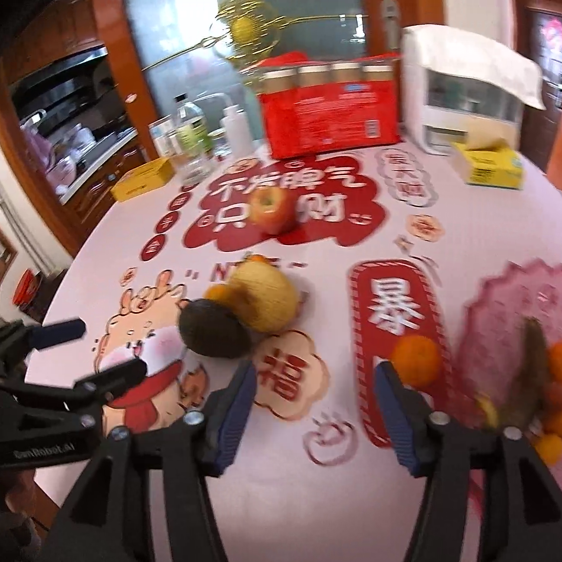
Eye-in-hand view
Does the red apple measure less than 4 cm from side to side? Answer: no
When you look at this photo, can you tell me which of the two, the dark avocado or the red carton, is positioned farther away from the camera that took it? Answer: the red carton
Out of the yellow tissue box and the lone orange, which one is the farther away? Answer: the yellow tissue box
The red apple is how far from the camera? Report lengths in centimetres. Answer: about 32.3 cm
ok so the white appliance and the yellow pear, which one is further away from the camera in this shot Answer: the white appliance
